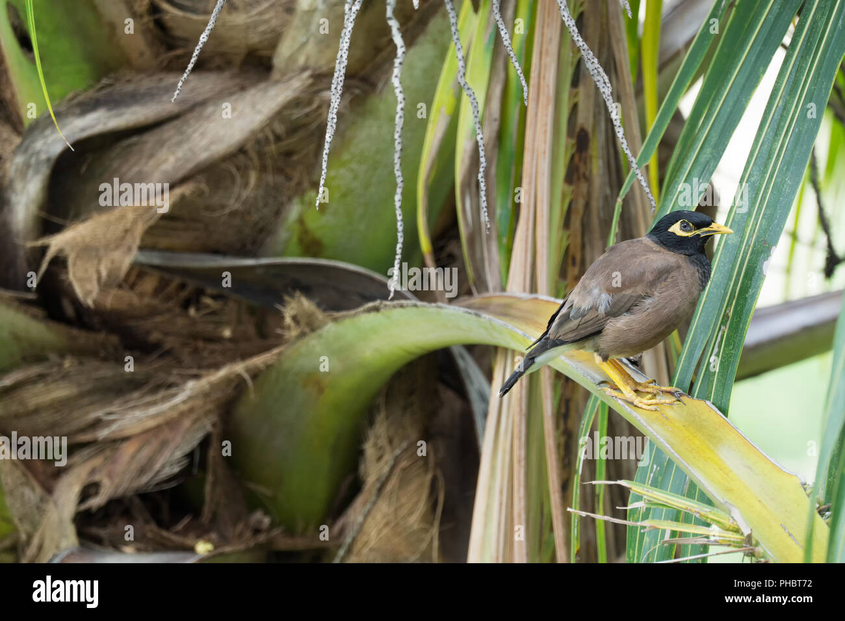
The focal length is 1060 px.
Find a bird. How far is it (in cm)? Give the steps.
Pixel: (630, 305)
Endpoints: (502, 396), (712, 221)
Apparent size = √((712 - 502)² + (396 - 221)²) = 273 px
Real size ≈ 18.3 cm
Distance = focal length · real size / apparent size = 1060 · 18.3 / 273 = 71.1 cm
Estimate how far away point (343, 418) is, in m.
0.985
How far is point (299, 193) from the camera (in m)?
1.004
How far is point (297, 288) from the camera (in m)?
0.965
